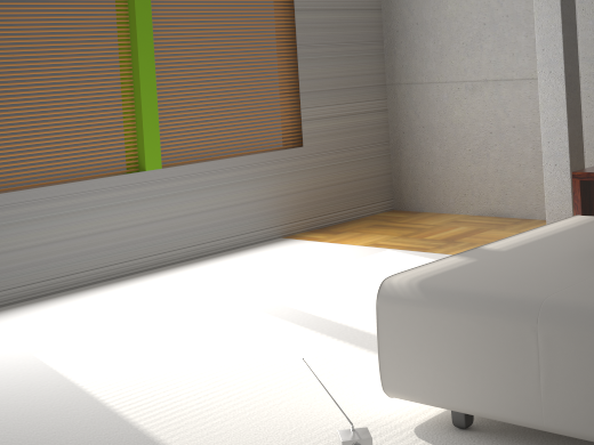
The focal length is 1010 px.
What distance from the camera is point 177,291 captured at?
6.22 meters

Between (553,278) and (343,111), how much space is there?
4.83 metres

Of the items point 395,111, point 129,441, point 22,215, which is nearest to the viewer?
point 129,441

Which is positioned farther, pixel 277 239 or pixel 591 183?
pixel 277 239

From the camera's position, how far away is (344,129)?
8245 mm

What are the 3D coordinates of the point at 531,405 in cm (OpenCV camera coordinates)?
(76, 59, 335)

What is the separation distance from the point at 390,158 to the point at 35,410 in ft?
16.3

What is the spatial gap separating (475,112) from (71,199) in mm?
3335

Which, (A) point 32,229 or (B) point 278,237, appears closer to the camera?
(A) point 32,229

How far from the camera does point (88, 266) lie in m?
6.57

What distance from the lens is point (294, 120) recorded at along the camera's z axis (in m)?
7.92

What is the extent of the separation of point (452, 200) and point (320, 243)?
145 cm

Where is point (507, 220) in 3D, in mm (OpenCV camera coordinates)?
(1635, -12, 7839)

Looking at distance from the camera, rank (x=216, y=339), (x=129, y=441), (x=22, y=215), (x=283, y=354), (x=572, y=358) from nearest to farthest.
1. (x=572, y=358)
2. (x=129, y=441)
3. (x=283, y=354)
4. (x=216, y=339)
5. (x=22, y=215)

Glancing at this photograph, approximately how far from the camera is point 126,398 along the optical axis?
4314 mm

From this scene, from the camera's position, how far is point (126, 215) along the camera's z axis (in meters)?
6.74

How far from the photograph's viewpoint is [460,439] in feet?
11.8

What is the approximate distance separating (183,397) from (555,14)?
360cm

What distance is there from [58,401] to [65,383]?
226mm

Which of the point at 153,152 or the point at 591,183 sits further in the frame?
the point at 153,152

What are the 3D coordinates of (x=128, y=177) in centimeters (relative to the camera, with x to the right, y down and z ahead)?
(-111, -30, 673)

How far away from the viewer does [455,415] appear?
12.1 ft

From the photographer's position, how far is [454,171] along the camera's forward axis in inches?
325
